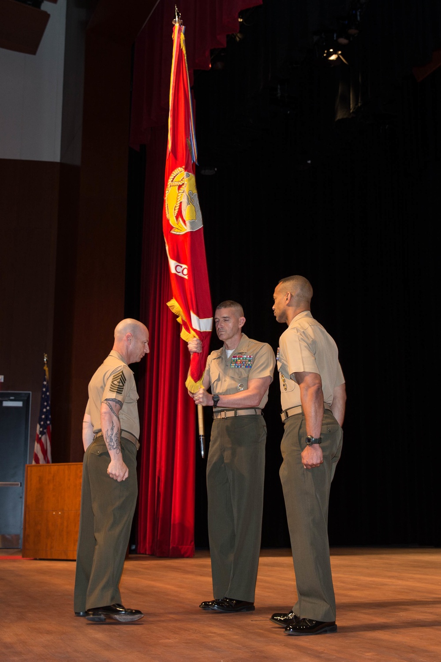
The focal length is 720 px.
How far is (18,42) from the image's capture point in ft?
26.7

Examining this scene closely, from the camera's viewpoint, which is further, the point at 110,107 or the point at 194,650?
the point at 110,107

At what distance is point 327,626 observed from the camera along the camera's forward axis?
287cm

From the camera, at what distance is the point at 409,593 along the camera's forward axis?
165 inches

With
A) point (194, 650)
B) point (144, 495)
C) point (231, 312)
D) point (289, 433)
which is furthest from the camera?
point (144, 495)

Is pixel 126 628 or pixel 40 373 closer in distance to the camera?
pixel 126 628

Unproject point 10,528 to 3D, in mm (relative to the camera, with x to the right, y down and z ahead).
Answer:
(-2282, 2148, 7867)

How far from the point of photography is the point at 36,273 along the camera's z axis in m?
8.51

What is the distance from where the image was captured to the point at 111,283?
23.9ft

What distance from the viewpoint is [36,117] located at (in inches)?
349

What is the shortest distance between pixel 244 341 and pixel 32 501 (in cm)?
379

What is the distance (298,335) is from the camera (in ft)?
9.96

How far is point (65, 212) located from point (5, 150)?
1296 millimetres

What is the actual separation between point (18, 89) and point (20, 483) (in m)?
4.72

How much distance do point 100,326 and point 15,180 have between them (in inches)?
103

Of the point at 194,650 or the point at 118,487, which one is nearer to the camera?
the point at 194,650

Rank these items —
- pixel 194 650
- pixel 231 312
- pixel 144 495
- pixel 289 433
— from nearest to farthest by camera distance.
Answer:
pixel 194 650 < pixel 289 433 < pixel 231 312 < pixel 144 495

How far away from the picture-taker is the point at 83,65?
7598 mm

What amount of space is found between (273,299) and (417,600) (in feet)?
17.7

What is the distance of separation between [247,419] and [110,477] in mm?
790

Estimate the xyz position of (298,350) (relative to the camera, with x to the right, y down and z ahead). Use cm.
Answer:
(32, 8, 300)

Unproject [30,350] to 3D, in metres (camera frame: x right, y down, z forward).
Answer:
(-2.19, 0.22, 8.32)

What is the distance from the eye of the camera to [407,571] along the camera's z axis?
5.61 metres
